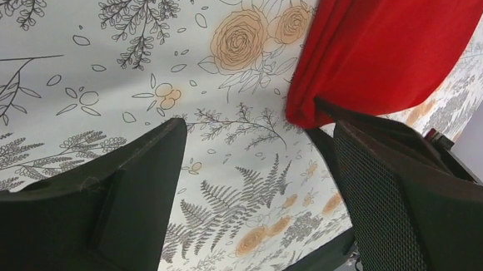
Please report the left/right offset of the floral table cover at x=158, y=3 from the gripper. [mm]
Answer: Left: 45 mm
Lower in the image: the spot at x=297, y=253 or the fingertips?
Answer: The spot at x=297, y=253
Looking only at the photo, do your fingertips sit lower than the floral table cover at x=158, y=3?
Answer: Yes
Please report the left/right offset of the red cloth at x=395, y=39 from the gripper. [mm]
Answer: Right: 110 mm
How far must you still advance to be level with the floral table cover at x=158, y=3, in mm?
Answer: 42 mm
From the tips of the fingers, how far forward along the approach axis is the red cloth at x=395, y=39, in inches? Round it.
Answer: 5 in
